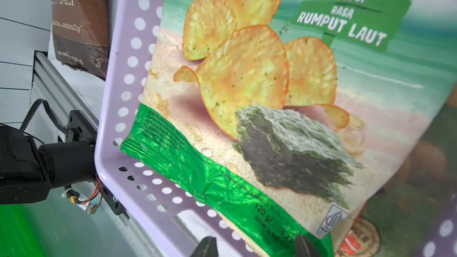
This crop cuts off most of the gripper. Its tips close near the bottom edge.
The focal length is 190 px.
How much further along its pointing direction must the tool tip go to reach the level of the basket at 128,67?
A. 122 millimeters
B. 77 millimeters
A
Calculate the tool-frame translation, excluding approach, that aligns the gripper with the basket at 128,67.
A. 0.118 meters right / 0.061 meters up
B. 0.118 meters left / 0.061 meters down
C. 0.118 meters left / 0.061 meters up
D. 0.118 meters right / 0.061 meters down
C
